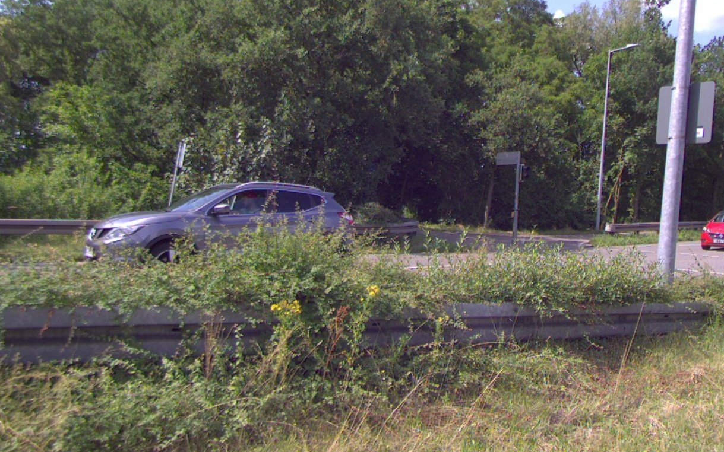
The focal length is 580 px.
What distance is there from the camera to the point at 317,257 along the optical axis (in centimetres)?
393

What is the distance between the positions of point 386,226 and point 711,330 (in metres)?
12.5

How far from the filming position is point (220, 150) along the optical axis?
1686 cm

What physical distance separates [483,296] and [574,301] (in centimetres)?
87

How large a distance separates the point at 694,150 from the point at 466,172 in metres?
14.1

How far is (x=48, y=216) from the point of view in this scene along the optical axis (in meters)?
15.0

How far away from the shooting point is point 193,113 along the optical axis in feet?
68.5

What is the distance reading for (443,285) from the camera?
4314 mm

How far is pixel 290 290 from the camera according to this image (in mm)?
3721

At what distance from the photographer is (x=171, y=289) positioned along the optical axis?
3386mm

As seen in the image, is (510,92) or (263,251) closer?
(263,251)

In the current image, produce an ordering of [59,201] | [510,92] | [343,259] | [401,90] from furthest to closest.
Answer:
1. [510,92]
2. [401,90]
3. [59,201]
4. [343,259]

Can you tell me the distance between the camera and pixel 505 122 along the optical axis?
25.9 meters

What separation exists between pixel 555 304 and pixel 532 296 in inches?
8.4

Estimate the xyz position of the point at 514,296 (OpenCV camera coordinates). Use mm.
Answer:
(1202, 538, 4564)

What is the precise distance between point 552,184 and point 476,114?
217 inches

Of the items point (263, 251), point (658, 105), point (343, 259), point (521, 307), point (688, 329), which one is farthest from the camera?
point (658, 105)

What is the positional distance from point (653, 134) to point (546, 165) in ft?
72.1

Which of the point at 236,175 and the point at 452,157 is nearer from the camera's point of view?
the point at 236,175

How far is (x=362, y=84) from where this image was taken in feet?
59.6

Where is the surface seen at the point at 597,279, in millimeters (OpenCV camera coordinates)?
(2115, 458, 5135)

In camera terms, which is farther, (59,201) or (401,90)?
(401,90)

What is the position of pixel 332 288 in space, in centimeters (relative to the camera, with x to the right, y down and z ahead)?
(-18, 38, 375)
